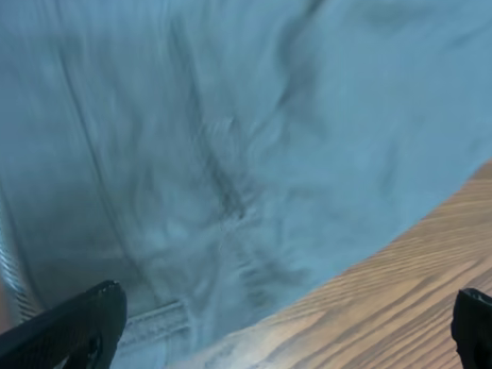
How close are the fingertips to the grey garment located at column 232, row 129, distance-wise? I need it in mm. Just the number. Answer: 158
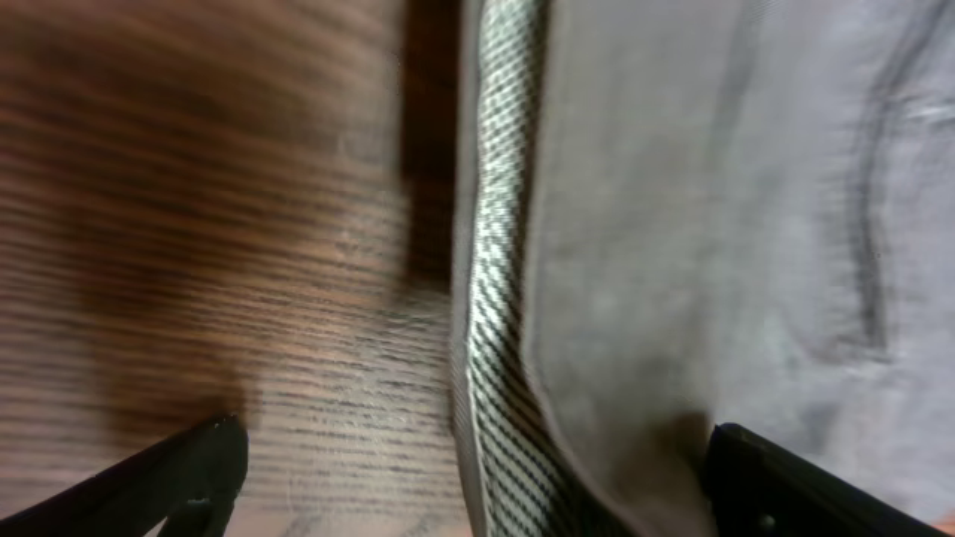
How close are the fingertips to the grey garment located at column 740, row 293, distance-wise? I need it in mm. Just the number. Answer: 79
